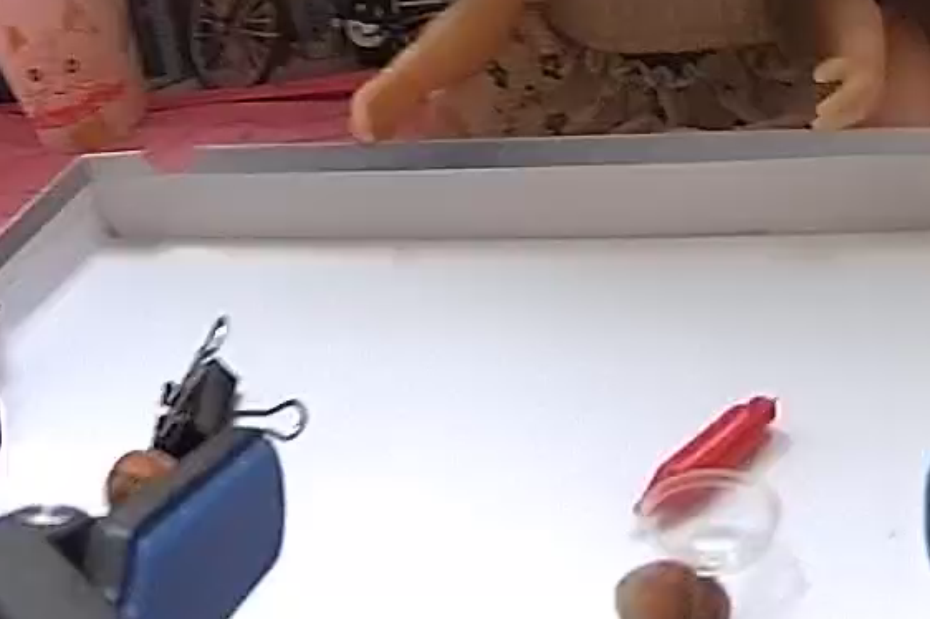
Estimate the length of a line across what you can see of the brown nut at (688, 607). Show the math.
Real span ≈ 2.3 cm
Endpoints: (616, 607), (730, 607)
Span in the image = 730 - 616 = 114 px
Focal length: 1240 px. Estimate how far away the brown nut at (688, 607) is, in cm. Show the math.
Depth = focal length · real span / span in the image = 1240 · 2.3 / 114 = 25.0 cm
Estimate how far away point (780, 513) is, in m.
0.27
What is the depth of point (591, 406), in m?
0.32
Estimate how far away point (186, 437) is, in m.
0.30
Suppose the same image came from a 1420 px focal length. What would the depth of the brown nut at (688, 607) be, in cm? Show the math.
Depth = focal length · real span / span in the image = 1420 · 2.3 / 114 = 28.6 cm
